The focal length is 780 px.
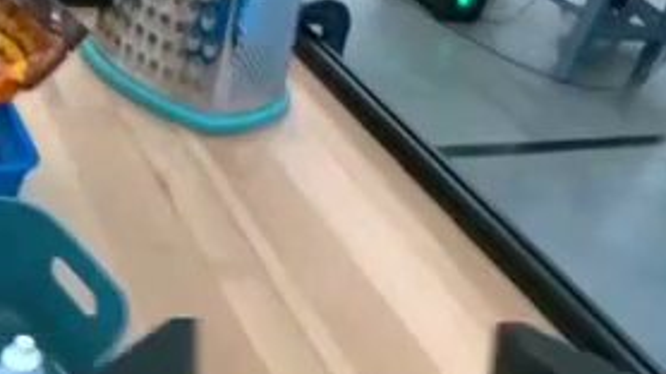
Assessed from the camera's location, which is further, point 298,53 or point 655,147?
point 655,147

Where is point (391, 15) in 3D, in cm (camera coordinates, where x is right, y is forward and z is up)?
(25.2, 351.4, 75.4)

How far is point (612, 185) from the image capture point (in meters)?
2.703

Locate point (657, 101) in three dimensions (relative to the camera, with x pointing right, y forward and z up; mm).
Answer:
(1406, 3506, 367)

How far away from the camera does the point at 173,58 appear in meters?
0.540

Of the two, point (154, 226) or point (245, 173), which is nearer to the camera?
point (154, 226)

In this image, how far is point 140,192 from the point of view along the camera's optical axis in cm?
46.6

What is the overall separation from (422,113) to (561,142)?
21.01 inches

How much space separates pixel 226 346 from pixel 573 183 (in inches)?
94.34

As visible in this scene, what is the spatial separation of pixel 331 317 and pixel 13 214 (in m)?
0.177

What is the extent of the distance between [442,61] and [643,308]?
141.9cm

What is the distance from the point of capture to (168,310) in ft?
1.280

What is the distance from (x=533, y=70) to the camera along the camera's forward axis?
339.7 cm

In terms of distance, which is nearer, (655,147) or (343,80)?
(343,80)

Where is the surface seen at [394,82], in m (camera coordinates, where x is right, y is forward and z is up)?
(0.219, 2.921, 0.382)

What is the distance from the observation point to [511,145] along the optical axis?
8.984ft

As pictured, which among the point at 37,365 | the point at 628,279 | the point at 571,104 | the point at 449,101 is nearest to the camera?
the point at 37,365

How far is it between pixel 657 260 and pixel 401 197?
204.7 cm

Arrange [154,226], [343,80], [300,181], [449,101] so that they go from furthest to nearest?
[449,101]
[343,80]
[300,181]
[154,226]

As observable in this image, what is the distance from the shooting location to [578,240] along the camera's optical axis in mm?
2332

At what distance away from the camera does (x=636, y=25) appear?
11.717 feet

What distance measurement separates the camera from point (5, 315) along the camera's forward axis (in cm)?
34.4

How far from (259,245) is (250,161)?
91mm
